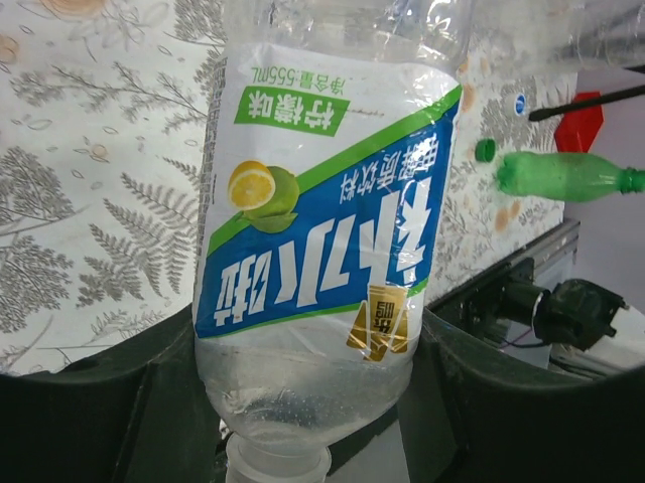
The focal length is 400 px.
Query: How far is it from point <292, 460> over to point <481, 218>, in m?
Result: 0.503
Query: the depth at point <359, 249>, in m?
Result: 0.090
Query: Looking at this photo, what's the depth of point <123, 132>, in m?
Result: 0.246
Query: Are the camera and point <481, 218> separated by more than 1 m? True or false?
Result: false
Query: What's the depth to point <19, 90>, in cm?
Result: 21.1
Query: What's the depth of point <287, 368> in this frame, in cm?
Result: 9.4
